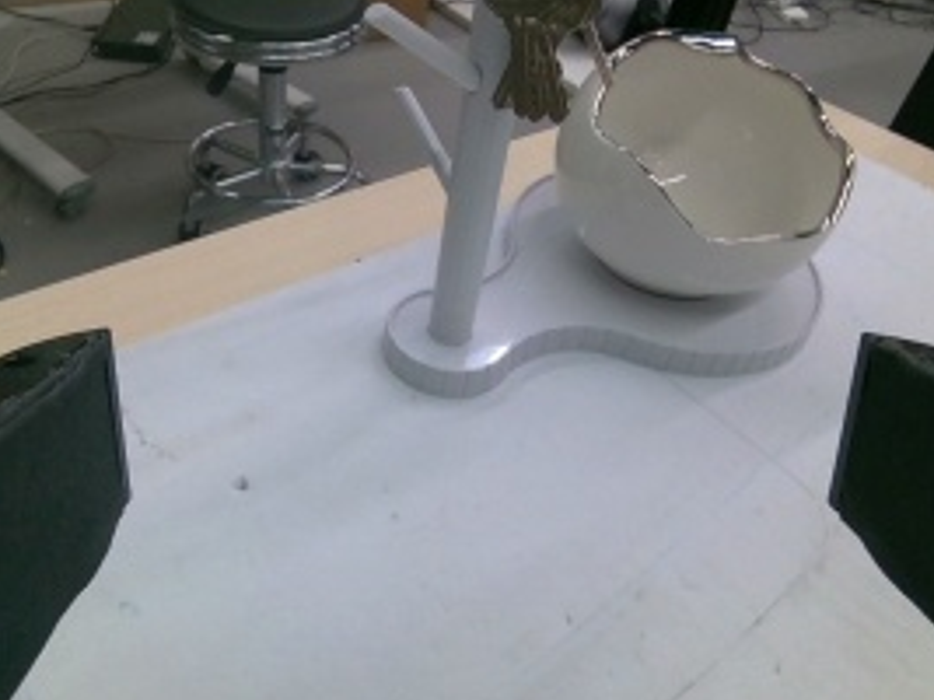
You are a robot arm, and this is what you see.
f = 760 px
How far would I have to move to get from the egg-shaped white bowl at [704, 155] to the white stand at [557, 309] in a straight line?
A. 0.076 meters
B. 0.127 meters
B. 0.127 meters

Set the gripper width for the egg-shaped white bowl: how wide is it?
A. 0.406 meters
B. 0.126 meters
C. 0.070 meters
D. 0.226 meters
B. 0.126 meters

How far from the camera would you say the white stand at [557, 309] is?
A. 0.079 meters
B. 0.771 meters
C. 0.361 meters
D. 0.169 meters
C. 0.361 meters

